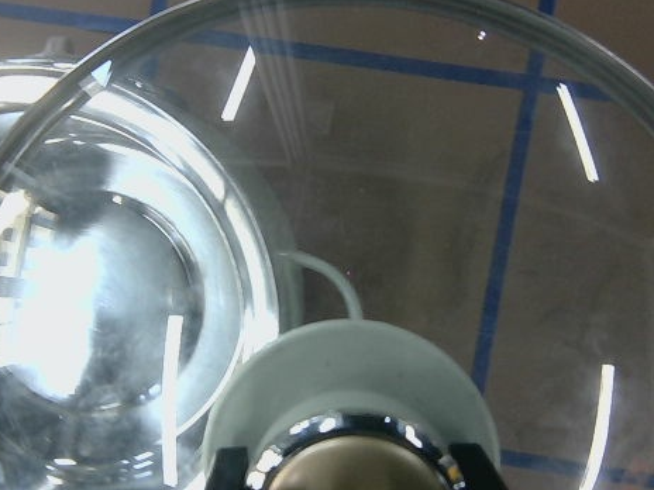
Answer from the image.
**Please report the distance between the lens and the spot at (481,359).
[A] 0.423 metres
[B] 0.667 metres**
A

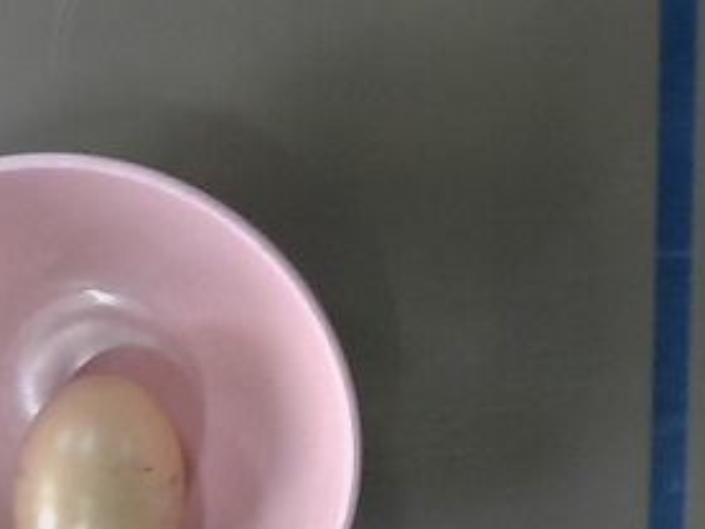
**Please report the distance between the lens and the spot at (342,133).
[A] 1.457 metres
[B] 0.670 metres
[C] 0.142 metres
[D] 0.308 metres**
D

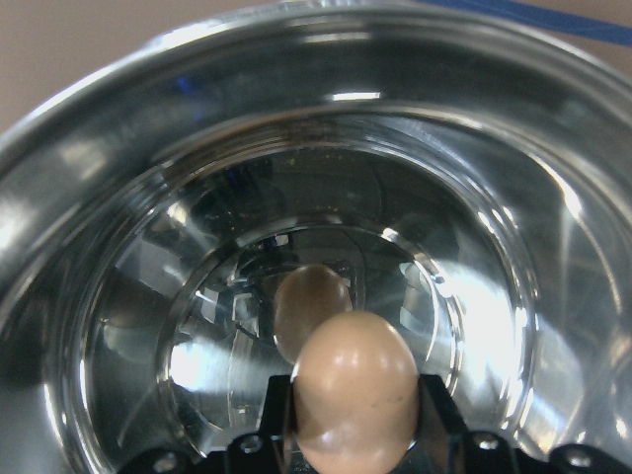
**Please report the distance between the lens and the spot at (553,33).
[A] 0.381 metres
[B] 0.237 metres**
B

